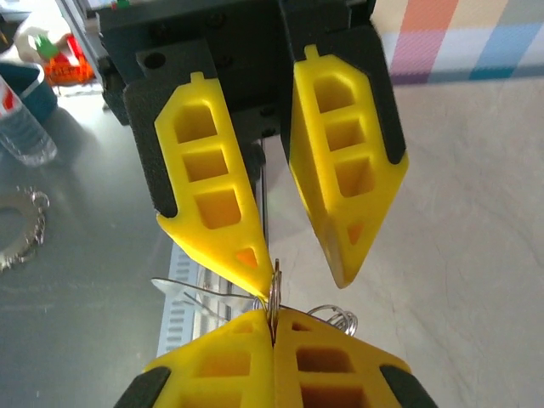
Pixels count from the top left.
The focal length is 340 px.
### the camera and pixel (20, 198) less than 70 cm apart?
Yes

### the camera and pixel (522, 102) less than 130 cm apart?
Yes

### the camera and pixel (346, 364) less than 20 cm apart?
Yes

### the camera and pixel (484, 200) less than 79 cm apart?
Yes

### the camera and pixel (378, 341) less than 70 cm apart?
Yes

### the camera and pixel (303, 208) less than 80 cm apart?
Yes

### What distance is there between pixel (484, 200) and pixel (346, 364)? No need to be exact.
Approx. 52 cm

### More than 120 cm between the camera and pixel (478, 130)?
No

